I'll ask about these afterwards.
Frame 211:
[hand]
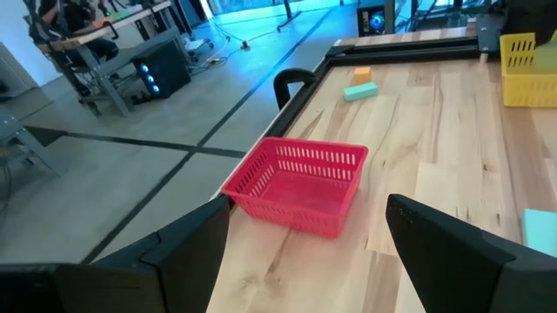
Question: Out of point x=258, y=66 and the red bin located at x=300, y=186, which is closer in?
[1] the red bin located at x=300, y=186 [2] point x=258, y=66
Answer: 1

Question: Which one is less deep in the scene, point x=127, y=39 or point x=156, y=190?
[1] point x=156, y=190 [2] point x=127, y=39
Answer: 1

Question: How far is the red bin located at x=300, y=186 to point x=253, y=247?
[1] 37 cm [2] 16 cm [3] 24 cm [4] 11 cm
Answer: 4

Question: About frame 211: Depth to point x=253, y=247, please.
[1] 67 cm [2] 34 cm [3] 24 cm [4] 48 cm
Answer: 2

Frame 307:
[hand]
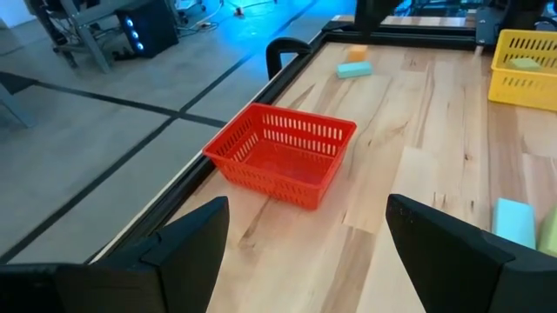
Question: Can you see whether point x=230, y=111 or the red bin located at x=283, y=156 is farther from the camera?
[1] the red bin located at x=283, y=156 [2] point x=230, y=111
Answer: 2

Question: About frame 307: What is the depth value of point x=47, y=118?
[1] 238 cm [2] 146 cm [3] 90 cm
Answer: 1

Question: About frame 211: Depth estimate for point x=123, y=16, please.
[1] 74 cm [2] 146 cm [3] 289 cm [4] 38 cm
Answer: 3

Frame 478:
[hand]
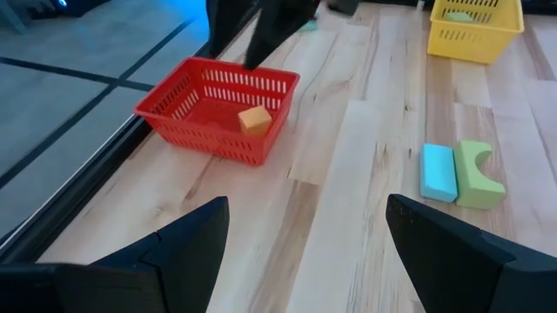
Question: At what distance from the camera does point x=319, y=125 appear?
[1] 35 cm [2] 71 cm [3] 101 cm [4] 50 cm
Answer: 1

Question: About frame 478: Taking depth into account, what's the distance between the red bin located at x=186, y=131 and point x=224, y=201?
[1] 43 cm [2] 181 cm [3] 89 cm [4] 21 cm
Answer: 4

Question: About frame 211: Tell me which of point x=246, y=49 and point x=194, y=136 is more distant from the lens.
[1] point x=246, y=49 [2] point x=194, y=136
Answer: 1

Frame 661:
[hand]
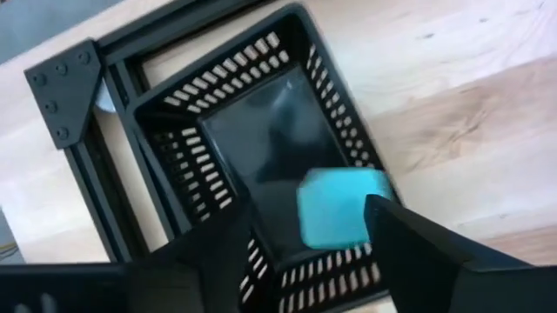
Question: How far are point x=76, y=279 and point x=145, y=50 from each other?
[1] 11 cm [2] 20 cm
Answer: 2

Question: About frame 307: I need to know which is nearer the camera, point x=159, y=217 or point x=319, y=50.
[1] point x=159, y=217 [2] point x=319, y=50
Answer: 1

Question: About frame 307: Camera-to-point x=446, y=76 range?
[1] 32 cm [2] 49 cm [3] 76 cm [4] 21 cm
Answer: 2

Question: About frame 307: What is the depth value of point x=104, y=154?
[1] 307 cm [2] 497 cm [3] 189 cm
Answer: 3

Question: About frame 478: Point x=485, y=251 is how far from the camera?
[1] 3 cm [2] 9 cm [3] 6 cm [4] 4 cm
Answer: 3

